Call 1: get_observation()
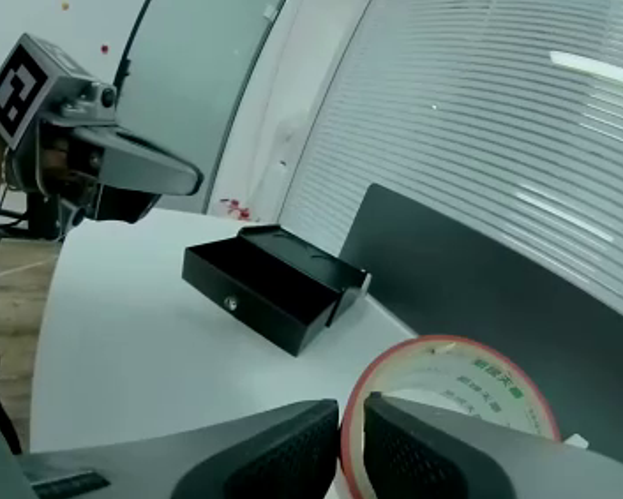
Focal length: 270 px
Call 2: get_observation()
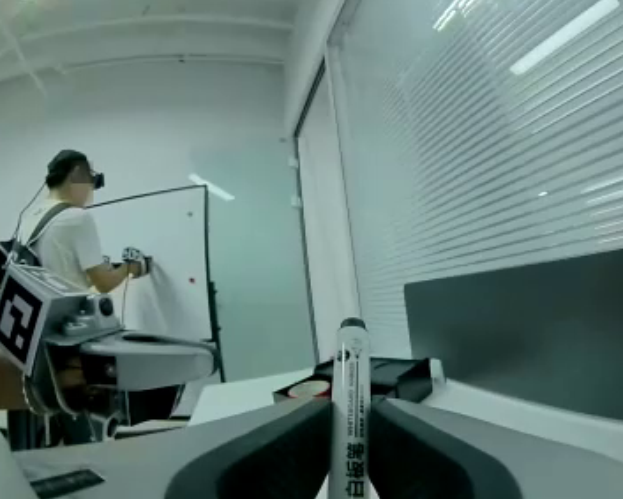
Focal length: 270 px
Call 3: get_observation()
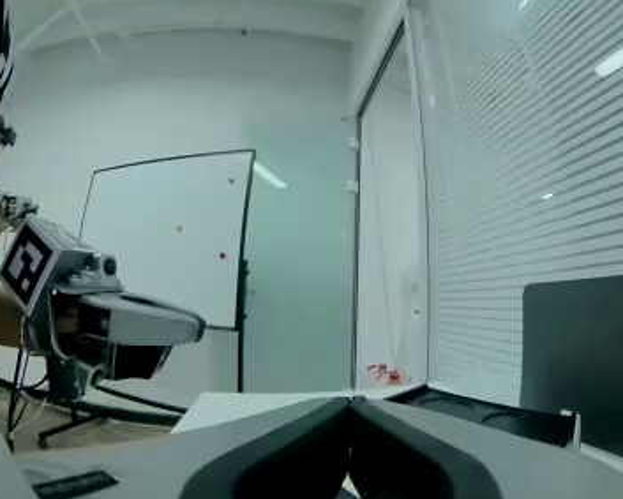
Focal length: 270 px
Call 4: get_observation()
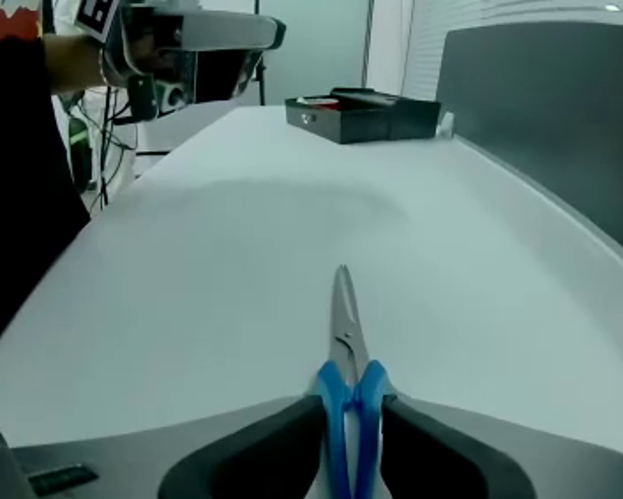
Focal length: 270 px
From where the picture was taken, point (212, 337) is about 14.9 centimetres away.
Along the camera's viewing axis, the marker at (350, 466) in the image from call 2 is 8.8 centimetres out.
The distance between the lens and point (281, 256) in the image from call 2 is 196.9 centimetres.
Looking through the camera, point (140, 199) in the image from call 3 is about 141.3 centimetres away.
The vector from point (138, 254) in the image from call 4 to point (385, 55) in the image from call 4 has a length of 191.0 centimetres.
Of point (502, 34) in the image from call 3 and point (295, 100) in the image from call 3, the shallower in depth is point (502, 34) in the image from call 3.
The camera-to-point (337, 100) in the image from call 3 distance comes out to 204.0 centimetres.
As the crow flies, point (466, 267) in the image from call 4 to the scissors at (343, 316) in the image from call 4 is 11.5 centimetres.
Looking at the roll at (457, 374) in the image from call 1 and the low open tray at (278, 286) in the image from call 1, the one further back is the low open tray.
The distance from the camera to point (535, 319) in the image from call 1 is 32.2 centimetres.
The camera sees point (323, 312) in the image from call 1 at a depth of 38.0 centimetres.
